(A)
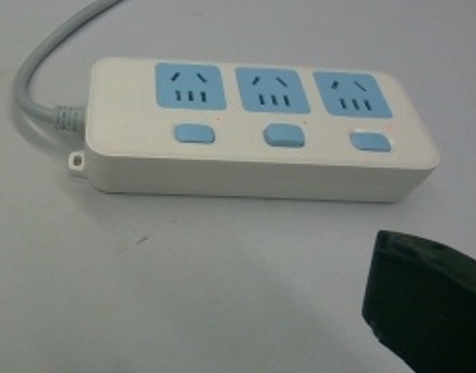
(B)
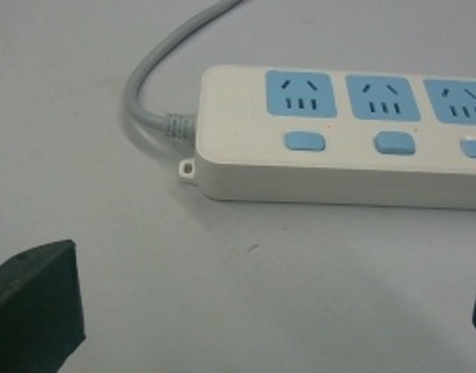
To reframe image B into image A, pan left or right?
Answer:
Right
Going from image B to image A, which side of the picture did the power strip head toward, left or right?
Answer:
Left
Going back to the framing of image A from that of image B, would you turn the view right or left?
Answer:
Right
